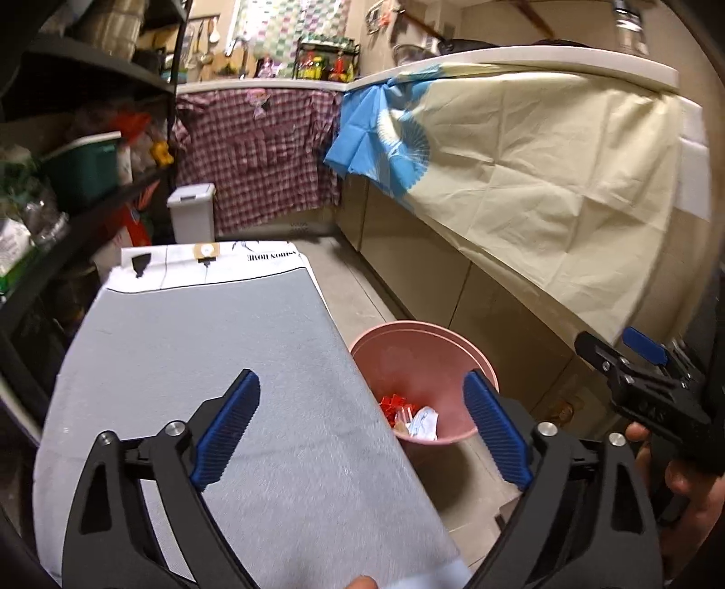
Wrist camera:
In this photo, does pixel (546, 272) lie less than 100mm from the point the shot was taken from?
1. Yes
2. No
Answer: 2. No
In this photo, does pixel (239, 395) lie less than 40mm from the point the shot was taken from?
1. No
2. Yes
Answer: 1. No
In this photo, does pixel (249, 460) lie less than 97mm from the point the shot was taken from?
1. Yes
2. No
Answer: 2. No
